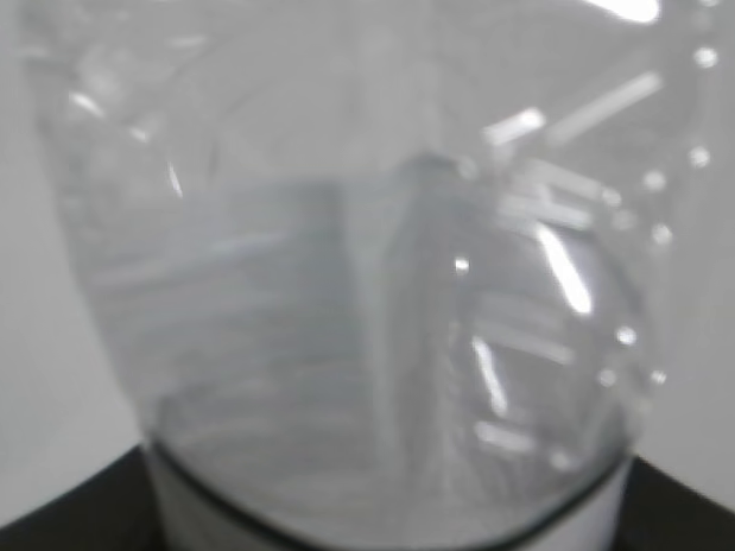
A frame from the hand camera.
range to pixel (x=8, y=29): 0.286 m
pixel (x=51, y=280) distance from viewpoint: 0.311 m
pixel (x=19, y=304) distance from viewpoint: 0.288 m
